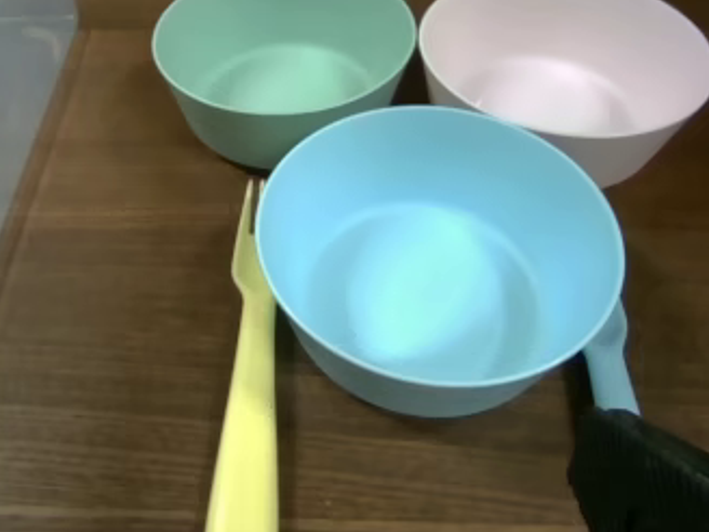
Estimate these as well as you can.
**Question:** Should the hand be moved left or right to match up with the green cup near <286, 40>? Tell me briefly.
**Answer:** I'm going with right.

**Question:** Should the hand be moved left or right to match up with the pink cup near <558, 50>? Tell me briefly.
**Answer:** I'm going with right.

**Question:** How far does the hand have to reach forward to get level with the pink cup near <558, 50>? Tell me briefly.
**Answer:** Around 27.9 centimetres to go.

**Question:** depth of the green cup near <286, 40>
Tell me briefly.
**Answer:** 38.1 centimetres.

